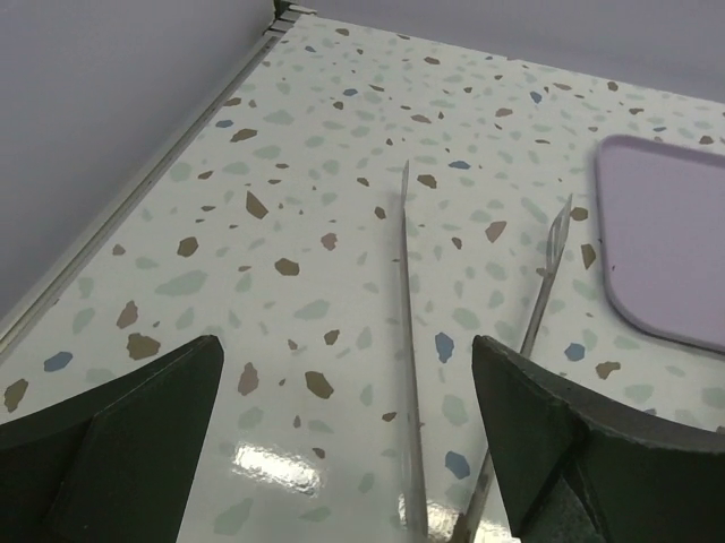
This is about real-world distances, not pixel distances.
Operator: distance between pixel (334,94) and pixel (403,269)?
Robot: 227 mm
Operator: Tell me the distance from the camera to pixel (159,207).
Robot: 343 mm
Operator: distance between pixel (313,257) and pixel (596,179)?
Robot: 269 mm
